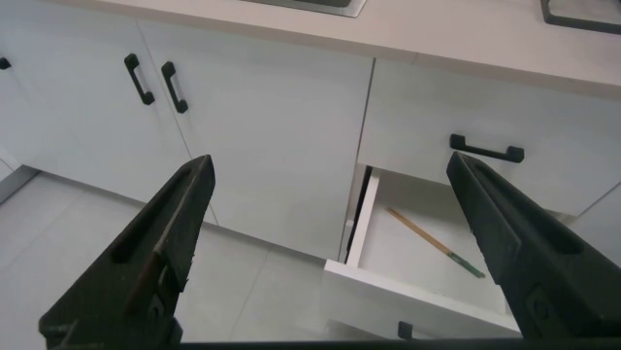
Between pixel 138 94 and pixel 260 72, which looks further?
pixel 138 94

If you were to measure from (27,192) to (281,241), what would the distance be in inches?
37.70

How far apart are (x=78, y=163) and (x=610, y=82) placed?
116.3cm

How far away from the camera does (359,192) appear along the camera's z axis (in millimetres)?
638

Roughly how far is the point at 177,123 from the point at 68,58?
0.227 meters

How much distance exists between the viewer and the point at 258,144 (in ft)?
2.018

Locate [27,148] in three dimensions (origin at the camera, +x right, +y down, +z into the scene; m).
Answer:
(-0.850, -0.087, 0.960)

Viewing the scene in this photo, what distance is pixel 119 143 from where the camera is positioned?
0.769m

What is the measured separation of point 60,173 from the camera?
1.016m

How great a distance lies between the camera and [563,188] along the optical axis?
1.551 ft

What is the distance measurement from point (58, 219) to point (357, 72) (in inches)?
45.07

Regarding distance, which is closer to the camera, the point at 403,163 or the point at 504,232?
the point at 504,232

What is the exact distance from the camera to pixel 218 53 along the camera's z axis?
1.581 feet

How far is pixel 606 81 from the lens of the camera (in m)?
0.340

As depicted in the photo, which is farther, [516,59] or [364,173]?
[364,173]

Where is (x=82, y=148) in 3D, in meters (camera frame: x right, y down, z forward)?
(-0.601, -0.077, 0.847)

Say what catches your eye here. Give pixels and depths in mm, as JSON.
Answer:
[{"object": "drawer", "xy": [360, 233], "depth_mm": 567}]

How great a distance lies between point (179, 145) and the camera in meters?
0.700
